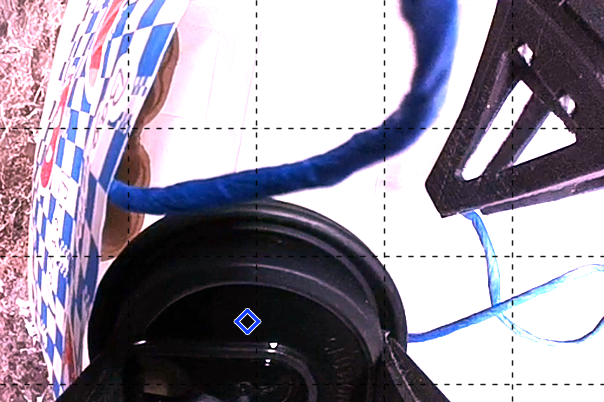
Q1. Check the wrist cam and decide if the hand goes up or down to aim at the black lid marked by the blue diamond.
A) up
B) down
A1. A) up

